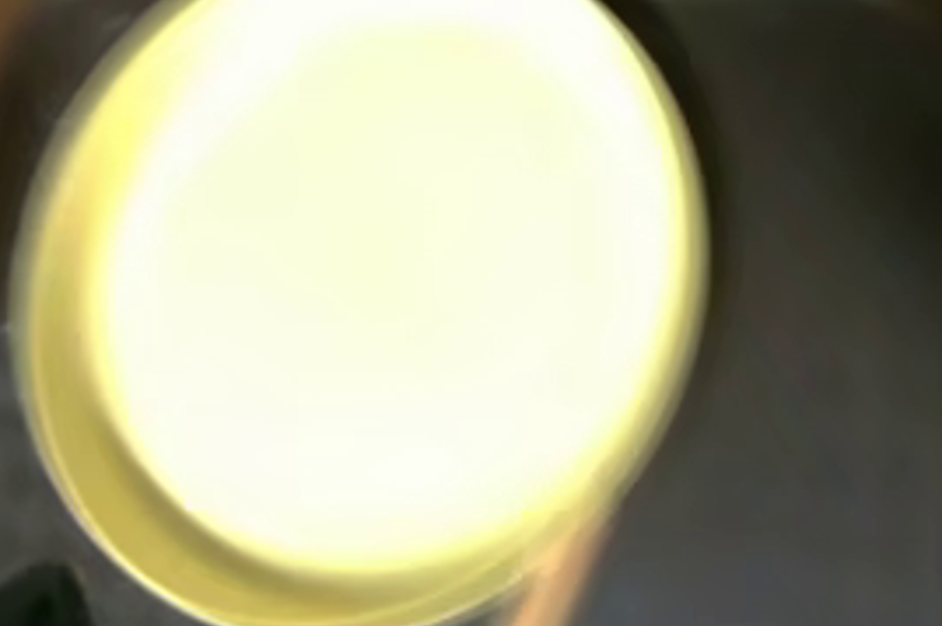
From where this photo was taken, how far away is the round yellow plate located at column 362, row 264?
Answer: 30.2 cm
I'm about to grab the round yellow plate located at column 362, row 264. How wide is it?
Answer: 18.5 cm
